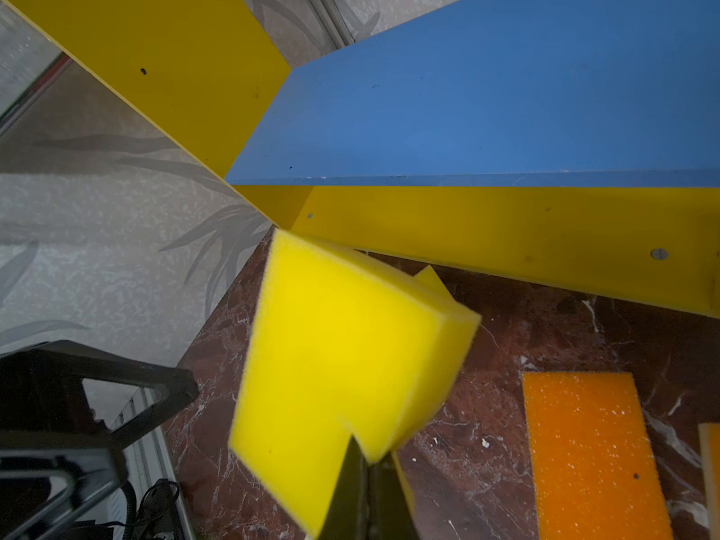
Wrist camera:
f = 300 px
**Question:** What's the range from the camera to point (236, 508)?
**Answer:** The camera is 352mm from point (236, 508).

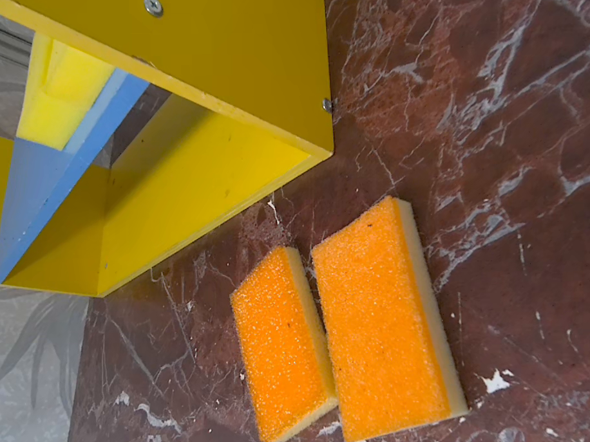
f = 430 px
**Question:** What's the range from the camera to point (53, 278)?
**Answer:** The camera is 641mm from point (53, 278).

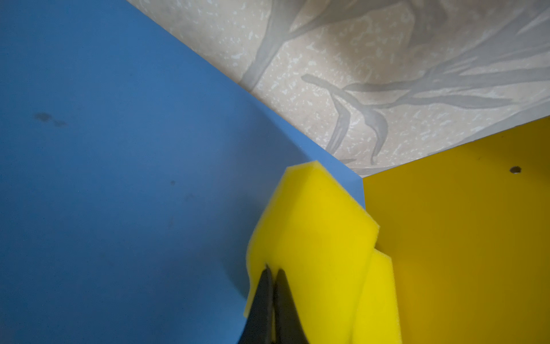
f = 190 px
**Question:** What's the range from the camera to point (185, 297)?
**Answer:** The camera is 99mm from point (185, 297).

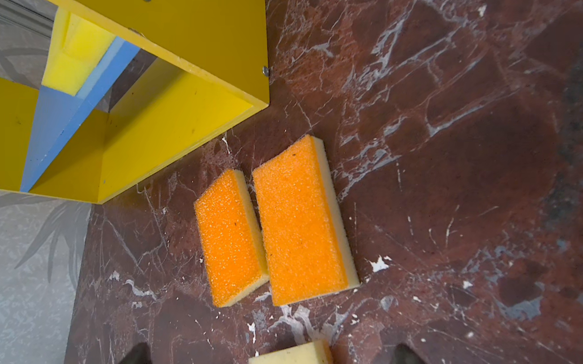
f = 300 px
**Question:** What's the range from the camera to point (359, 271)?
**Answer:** The camera is 224mm from point (359, 271).

